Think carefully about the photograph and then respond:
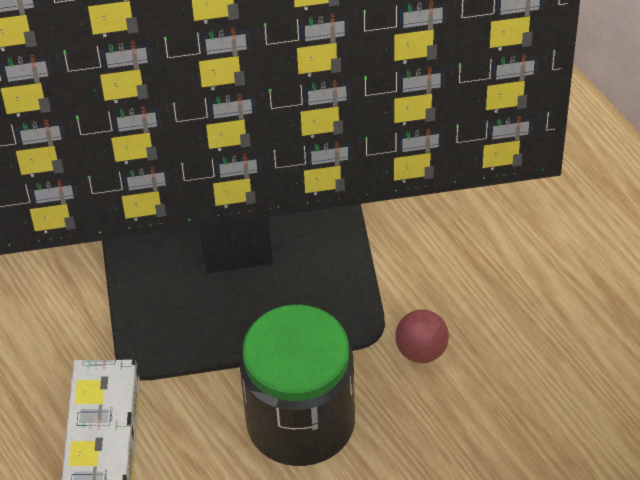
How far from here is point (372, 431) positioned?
1.572 meters

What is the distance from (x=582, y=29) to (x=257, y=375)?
70.5 cm

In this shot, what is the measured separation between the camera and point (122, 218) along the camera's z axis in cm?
156.2

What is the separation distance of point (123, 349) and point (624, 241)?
425 millimetres

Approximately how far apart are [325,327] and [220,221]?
14.3 centimetres

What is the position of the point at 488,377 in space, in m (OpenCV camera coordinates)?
(0.134, 0.110, 1.599)

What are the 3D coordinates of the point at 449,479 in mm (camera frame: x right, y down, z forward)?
(100, 184, 1545)

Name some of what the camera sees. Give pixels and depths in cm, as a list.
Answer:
- monitor (260, 146): 151.7 cm

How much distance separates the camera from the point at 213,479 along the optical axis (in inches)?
61.05

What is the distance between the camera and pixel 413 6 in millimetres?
1419

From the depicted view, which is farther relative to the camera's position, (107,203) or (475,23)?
(107,203)

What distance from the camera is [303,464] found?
1.547 meters

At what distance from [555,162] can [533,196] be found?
0.116 m

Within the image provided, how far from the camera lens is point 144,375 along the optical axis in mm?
1599

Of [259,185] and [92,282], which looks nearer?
[259,185]

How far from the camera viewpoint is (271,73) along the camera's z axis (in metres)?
1.453

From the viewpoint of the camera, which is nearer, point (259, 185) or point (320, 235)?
point (259, 185)

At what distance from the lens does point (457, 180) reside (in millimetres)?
1590
